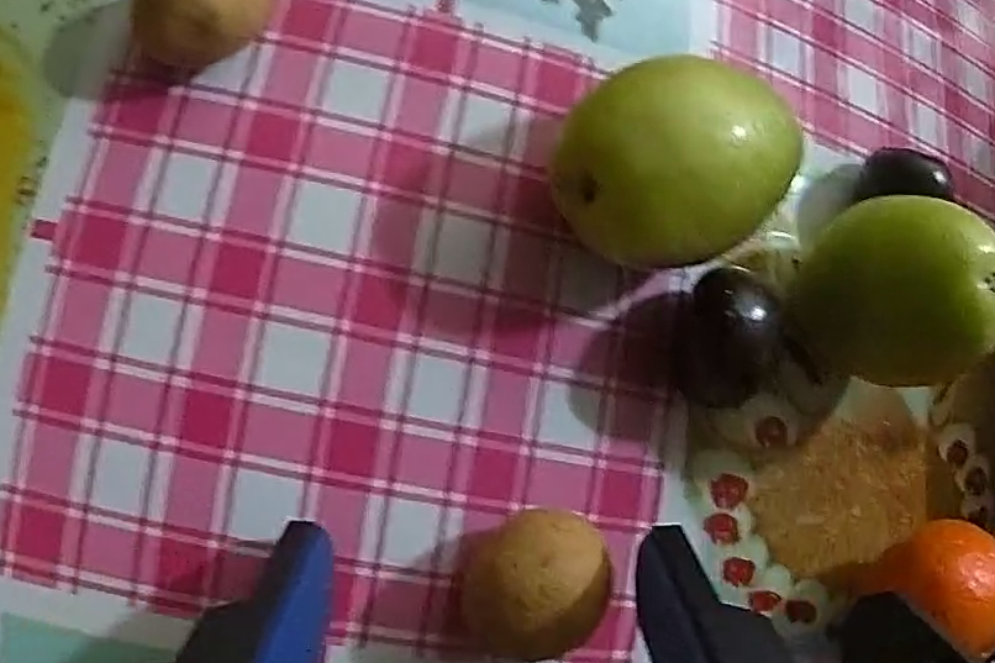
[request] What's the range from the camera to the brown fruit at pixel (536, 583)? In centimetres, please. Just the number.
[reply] 11
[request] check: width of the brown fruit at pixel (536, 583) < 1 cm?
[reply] no
